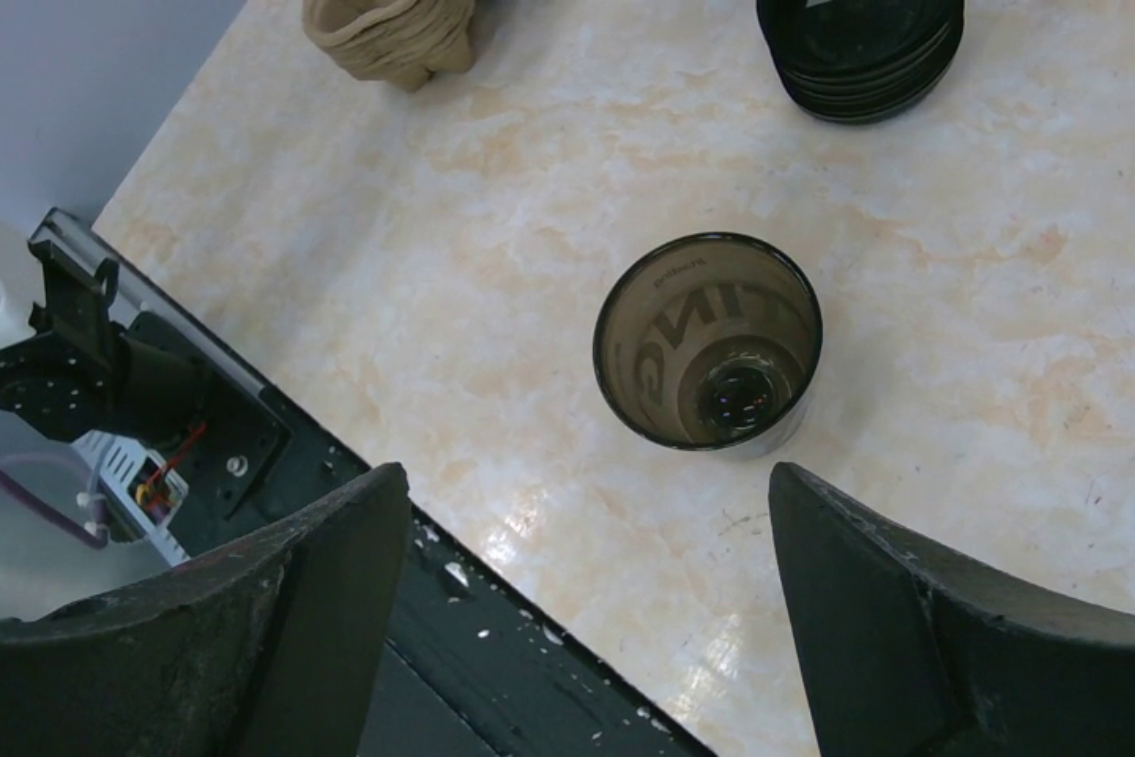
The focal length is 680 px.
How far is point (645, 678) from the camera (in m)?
0.32
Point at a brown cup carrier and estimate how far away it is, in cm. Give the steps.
Pixel: (396, 40)
Endpoints: (316, 45), (468, 45)
Span in pixels = 468 - 316 = 152 px
Real span: about 9.7 cm
Depth = focal length * real span / span in pixels = 680 * 9.7 / 152 = 43.4 cm
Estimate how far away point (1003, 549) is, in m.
0.29
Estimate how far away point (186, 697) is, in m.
0.07
